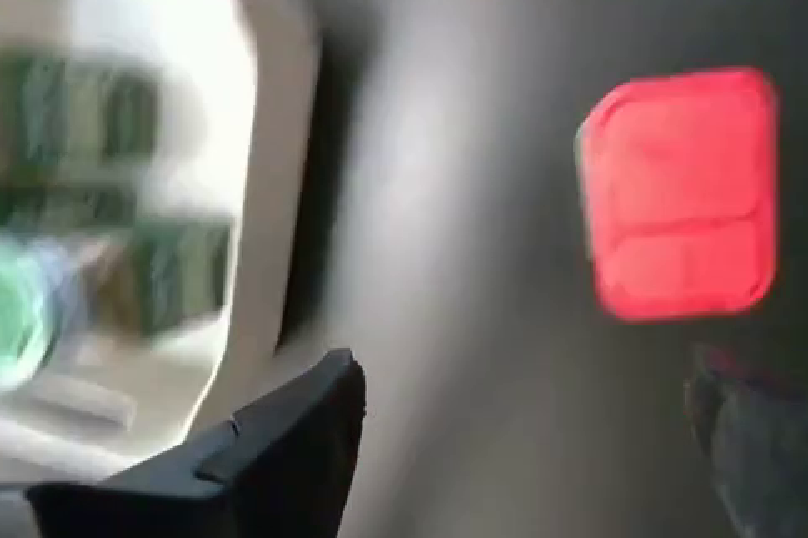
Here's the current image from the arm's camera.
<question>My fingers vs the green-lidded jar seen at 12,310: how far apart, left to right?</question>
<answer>The lateral move that lines the hand up with the green-lidded jar seen at 12,310 is 14.2 cm left.</answer>
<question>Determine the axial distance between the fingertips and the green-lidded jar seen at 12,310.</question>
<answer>Along the gripper's pointing direction, the green-lidded jar seen at 12,310 lies ahead of the fingertips by 4.3 cm.</answer>
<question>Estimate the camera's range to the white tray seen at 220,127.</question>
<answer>The image puts the white tray at a depth of 24.2 cm.</answer>
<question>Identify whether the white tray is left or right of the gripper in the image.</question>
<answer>Aligning the TCP with the white tray requires a shift to the left.</answer>
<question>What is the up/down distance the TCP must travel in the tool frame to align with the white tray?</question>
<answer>The up/down move of the end effector in its own frame that lines it up with the white tray is 3.9 cm up.</answer>
